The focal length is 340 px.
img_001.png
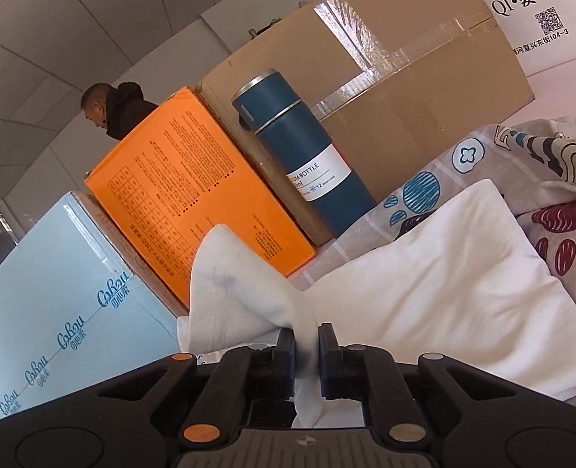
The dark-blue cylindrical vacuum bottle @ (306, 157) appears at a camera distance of 370 millimetres.
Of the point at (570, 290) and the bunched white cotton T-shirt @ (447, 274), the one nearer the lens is the point at (570, 290).
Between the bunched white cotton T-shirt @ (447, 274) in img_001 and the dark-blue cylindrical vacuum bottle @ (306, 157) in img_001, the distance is 208 millimetres.
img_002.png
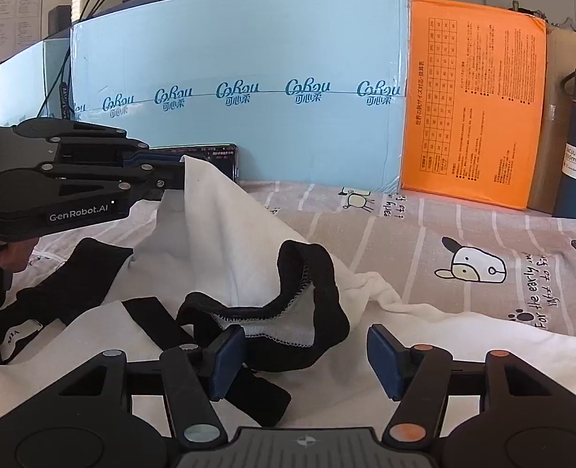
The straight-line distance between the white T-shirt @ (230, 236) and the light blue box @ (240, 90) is 293 millimetres.
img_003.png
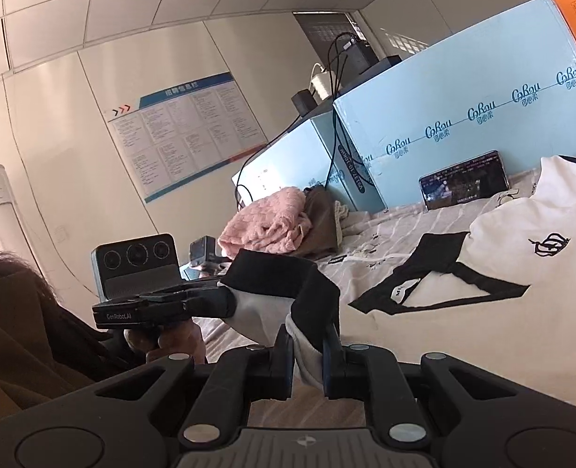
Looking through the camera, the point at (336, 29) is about 3901 millimetres away.
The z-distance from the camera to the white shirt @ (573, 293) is 191 millimetres.
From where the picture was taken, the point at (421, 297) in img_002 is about 245 millimetres away.
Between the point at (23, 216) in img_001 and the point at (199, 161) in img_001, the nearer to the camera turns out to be the point at (199, 161) in img_001.
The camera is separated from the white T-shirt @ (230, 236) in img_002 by 192 millimetres.
